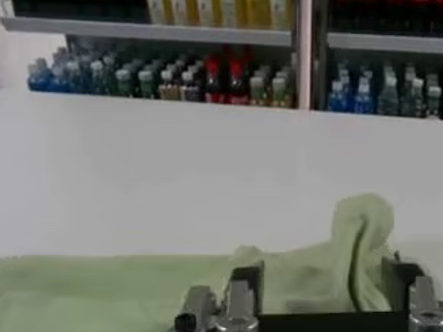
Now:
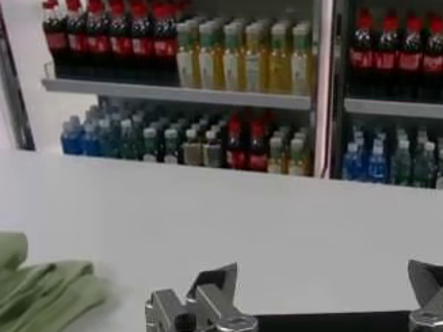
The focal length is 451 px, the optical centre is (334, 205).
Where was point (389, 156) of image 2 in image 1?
[376, 95]
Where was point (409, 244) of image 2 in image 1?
[390, 175]
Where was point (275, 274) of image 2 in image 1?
[243, 208]
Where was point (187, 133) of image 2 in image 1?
[162, 75]
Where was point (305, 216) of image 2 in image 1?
[278, 148]
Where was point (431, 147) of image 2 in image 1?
[419, 84]
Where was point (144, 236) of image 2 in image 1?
[100, 172]
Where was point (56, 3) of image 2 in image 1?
out of view
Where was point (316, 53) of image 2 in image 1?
out of view
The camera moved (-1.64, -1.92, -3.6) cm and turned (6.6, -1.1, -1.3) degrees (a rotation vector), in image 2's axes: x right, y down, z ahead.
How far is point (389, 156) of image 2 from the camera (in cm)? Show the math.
Match in image 1: (376, 95)
Lens distortion: small
Without the rotation = (376, 95) rotated by (-6.6, 1.1, 1.3) degrees = (386, 150)
Parallax in y = 150 - 156 = -6 px, too small to triangulate
Estimated depth ≈ 148.9 cm
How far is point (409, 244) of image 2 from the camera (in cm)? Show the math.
Match in image 1: (390, 175)
Lens distortion: small
Without the rotation = (390, 175) rotated by (-6.6, 1.1, 1.3) degrees = (399, 228)
Parallax in y = 228 - 244 = -16 px
Pixels from centre = 228 - 205 = 23 px
Depth = (focal length · move down - pixels from centre · move ahead) / parallax = (451 · (-1.92) - 23 · (-3.6)) / (-16) = (-865.92 - (-82.8)) / (-16) = -783.12 / (-16) = 48.9 cm
